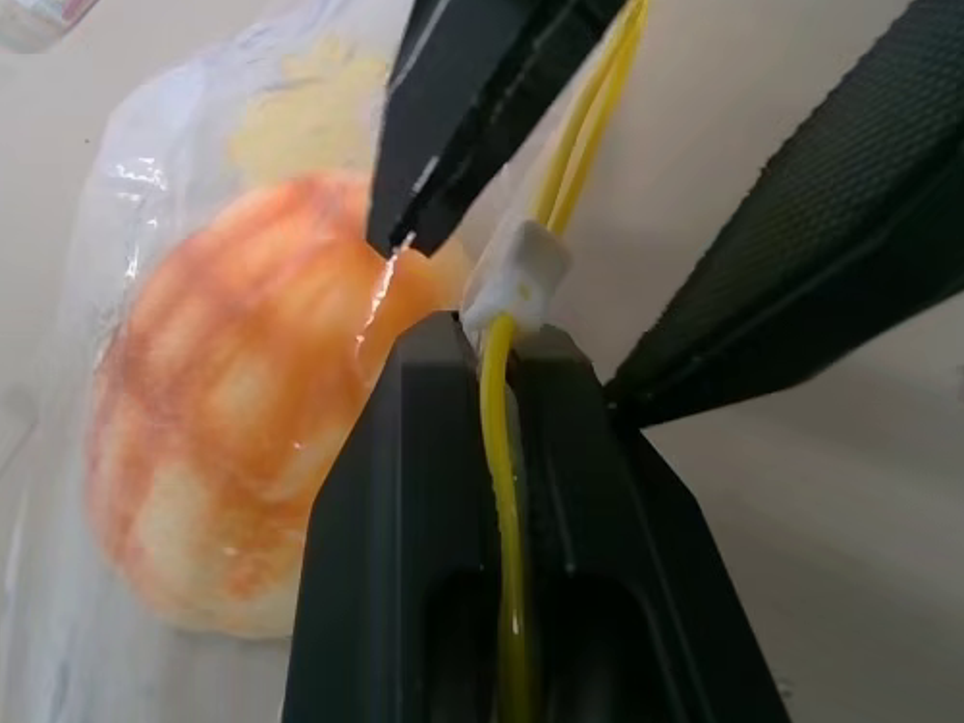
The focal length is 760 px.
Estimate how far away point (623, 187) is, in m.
0.135
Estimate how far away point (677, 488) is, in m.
0.071
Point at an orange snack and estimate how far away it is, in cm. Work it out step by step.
Location: (243, 361)
Opposite edges: (144, 599), (355, 178)
Size in pixels = sqrt((355 - 144)**2 + (599 - 178)**2) = 471 px
Physical size ~ 8.2 cm
Depth = focal length * physical size / size in pixels = 760 * 8.2 / 471 = 13.2 cm
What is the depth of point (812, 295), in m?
0.065
